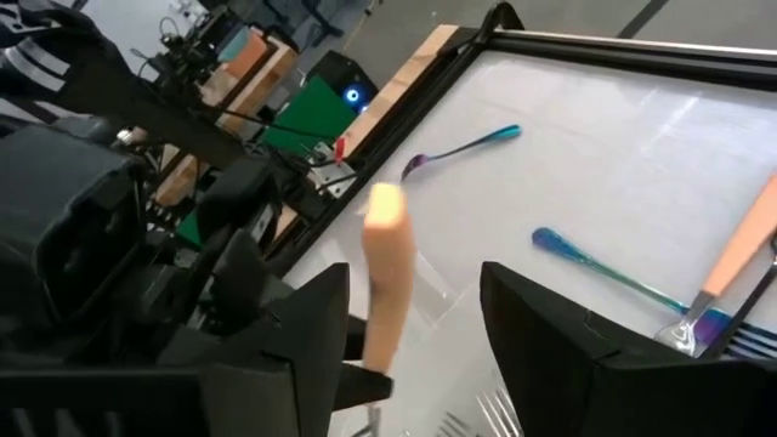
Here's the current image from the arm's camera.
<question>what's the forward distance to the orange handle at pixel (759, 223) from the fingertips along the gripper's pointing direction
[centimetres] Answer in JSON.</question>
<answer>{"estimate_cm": 15.4}</answer>
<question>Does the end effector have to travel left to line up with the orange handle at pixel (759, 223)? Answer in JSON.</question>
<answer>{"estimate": false}</answer>
